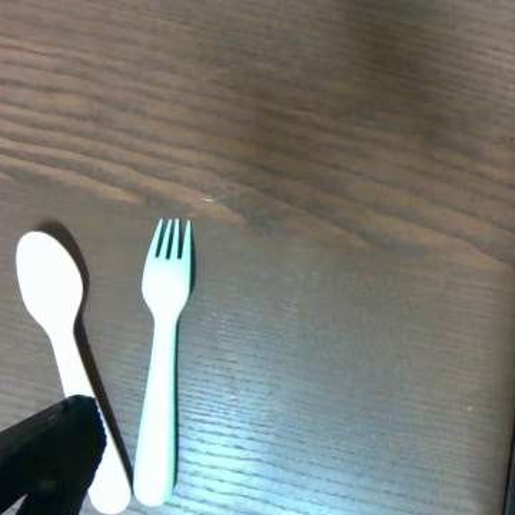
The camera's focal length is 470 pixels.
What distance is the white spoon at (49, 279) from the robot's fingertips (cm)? 21.6 centimetres, roughly.
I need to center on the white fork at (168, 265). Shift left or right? Easy: left.
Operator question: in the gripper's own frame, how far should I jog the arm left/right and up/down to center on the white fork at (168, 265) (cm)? Move 7.9 centimetres left and 4.4 centimetres down.
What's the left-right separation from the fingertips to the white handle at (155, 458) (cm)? Roughly 8.7 centimetres left.
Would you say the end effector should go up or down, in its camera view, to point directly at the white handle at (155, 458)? Looks like down.
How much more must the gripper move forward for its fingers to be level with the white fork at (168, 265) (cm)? 15.7 centimetres along the approach axis.
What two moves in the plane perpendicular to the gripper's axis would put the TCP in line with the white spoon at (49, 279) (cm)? You'd move 14.5 centimetres left and 5.0 centimetres down.
